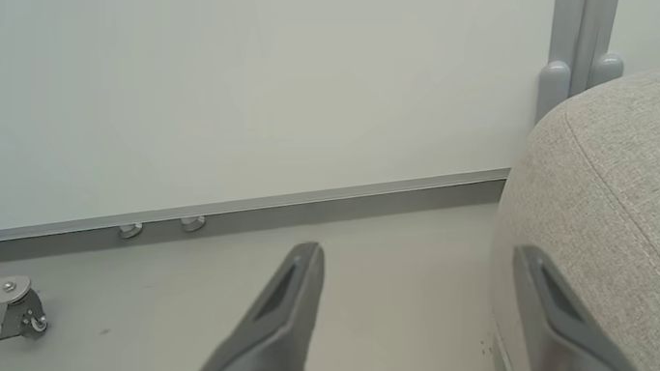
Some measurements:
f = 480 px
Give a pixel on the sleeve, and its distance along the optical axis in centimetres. Can't see any sleeve
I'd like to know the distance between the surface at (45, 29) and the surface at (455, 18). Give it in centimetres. 43.2 cm
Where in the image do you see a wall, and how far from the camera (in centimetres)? (170, 17), 52.9 cm
